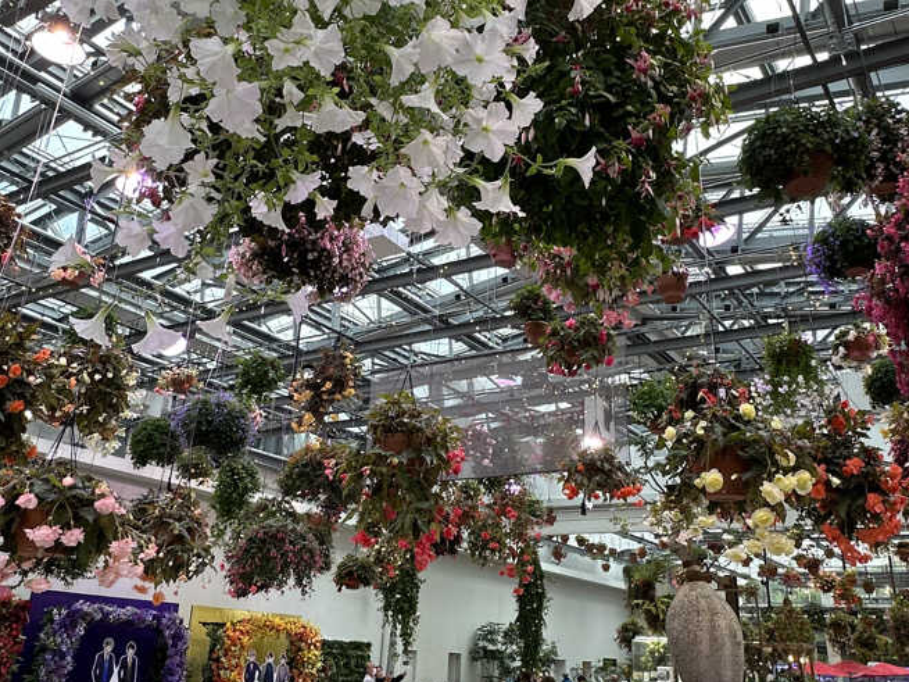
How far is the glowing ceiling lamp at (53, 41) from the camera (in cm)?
525.0
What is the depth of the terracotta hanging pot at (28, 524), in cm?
454.3
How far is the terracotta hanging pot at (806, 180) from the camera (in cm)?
445.3
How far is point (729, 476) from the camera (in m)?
4.984
